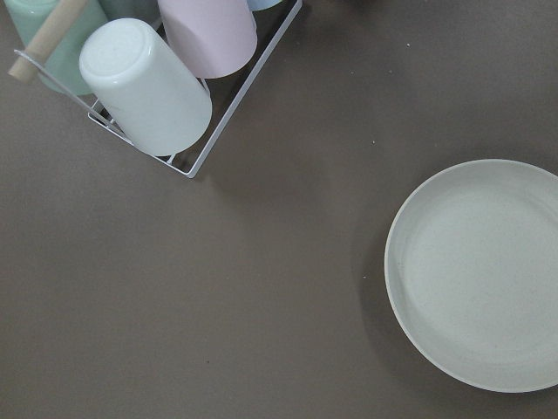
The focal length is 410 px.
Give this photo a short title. Pastel cups and a plate
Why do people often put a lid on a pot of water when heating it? A lid traps heat, so the water boils faster and uses less energy.
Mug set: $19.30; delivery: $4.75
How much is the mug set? The mug set costs $19.30.
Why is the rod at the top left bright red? It isn't red; it's pale wood colour.
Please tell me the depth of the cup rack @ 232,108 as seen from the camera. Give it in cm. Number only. 41.7
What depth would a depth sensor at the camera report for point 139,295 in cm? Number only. 40.0
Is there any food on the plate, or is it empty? It's empty.
